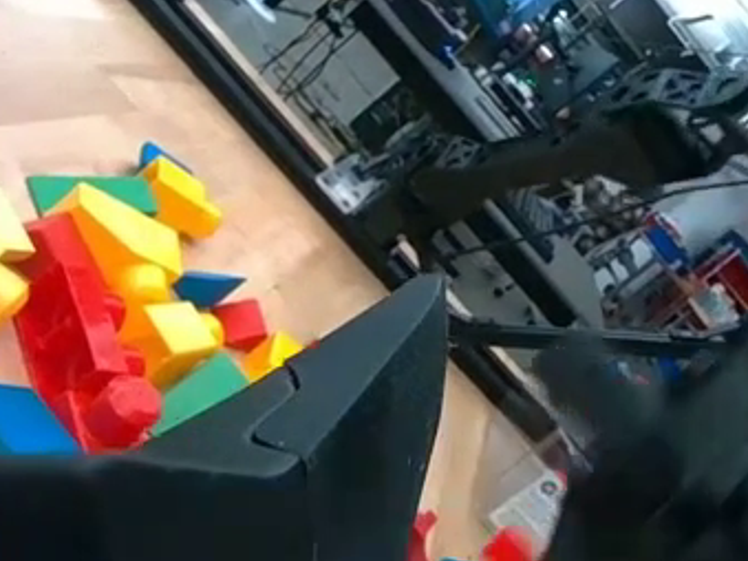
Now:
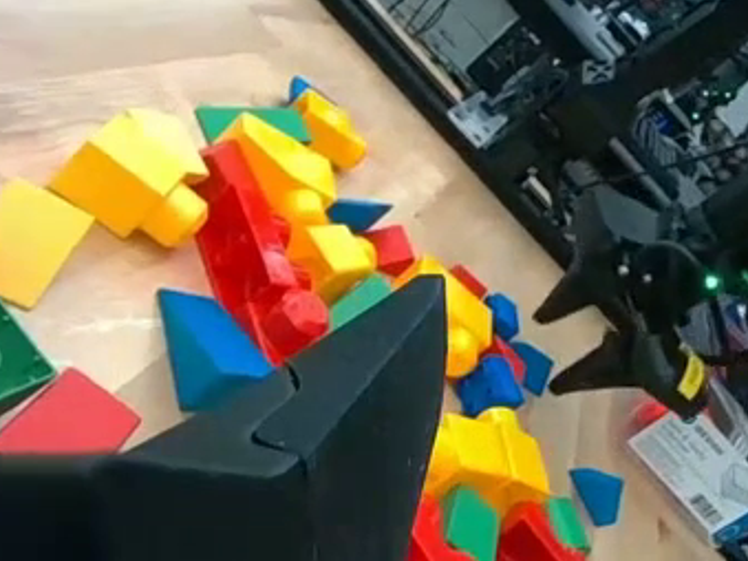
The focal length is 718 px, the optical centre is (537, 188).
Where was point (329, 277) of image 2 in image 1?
[167, 358]
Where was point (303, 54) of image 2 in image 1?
[158, 116]
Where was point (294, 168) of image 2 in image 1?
[135, 242]
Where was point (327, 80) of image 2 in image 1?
[184, 144]
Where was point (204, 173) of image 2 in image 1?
[28, 249]
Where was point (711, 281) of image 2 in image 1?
hidden
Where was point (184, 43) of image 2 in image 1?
[19, 105]
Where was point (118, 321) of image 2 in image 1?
out of view
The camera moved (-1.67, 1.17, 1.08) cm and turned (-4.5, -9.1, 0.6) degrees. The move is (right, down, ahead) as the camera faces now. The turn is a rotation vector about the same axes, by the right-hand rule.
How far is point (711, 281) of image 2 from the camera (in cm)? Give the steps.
In image 1: hidden, so can't triangulate
Depth by eye ≈ 44.5 cm
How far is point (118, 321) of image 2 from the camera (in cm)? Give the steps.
In image 1: out of view, so can't triangulate
Depth by eye ≈ 28.9 cm
